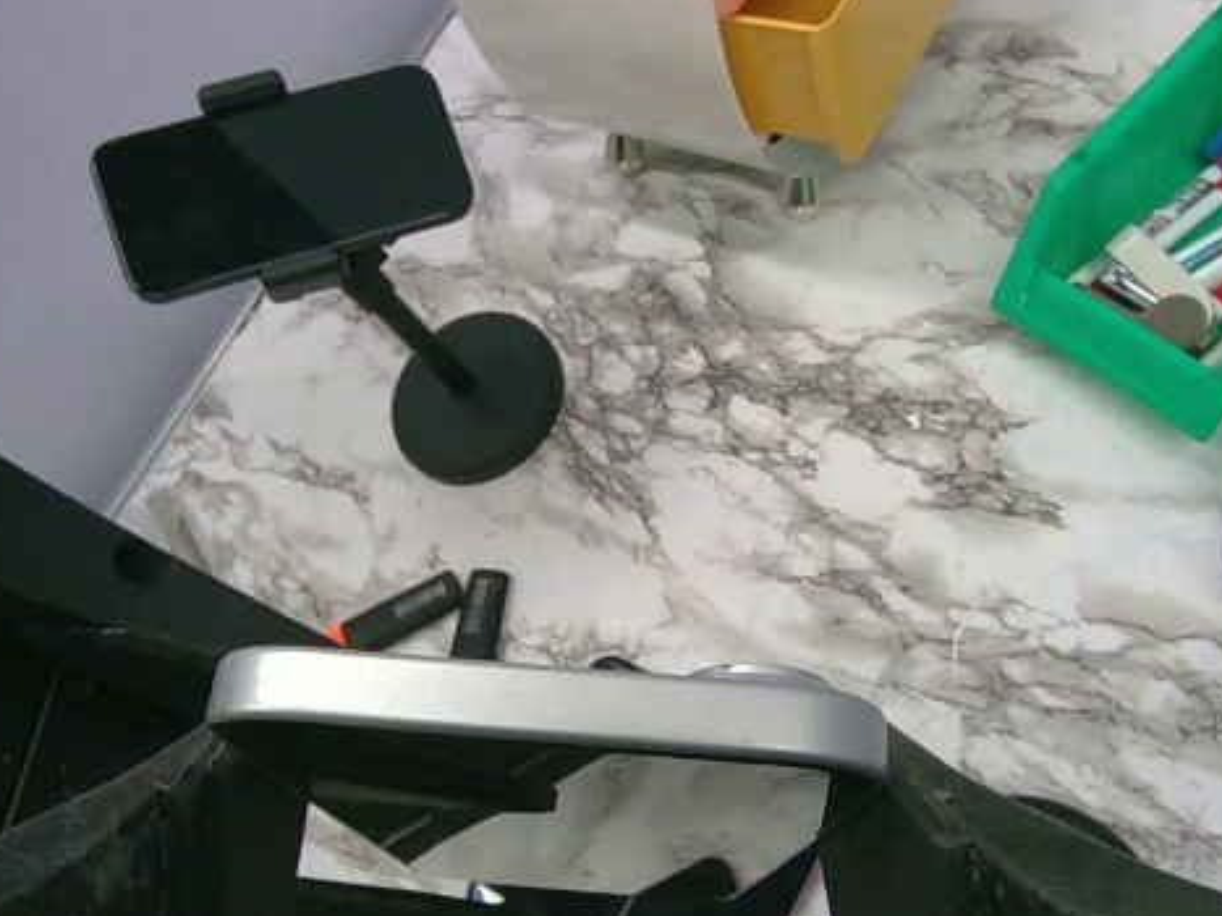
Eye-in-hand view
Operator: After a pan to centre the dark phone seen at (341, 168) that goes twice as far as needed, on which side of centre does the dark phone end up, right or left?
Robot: right
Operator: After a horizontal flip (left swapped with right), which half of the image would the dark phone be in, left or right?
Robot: right
